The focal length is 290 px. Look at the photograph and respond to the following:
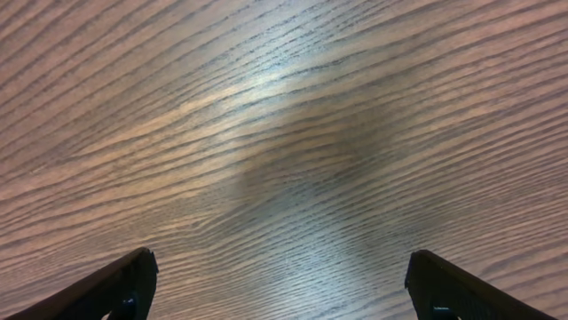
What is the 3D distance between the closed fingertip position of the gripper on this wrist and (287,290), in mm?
119

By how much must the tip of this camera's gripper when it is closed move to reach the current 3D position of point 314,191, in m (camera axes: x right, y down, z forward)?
(0.021, -0.014, 0.087)

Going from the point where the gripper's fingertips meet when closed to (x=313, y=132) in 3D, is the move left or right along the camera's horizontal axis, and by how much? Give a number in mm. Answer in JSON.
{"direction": "right", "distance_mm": 20}

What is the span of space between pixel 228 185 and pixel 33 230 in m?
0.15

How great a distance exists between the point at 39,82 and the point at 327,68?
7.10 inches

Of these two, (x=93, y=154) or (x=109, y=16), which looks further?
(x=93, y=154)

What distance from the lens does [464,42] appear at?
0.15 metres

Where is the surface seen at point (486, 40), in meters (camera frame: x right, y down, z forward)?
(0.111, -0.064, 0.154)

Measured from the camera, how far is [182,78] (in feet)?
0.57

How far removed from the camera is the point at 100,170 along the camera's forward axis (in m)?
0.19

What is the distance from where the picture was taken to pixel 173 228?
196 millimetres

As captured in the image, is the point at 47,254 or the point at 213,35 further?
the point at 47,254

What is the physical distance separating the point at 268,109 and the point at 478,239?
0.15 m

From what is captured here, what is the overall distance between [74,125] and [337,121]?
168mm

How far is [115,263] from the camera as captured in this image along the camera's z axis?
0.08 metres

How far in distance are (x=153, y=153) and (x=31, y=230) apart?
0.12 m

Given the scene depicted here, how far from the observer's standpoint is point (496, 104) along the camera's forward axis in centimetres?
16.0

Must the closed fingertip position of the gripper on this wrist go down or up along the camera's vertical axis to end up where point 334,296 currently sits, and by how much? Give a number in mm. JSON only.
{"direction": "down", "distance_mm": 60}

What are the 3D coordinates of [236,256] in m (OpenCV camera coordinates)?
(-0.031, 0.067, 0.197)

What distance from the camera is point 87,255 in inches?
8.15

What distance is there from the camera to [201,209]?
0.627 feet

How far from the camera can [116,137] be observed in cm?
18.5

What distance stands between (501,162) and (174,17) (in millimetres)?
209

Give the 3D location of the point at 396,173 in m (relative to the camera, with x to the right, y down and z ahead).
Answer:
(0.070, 0.009, 0.175)
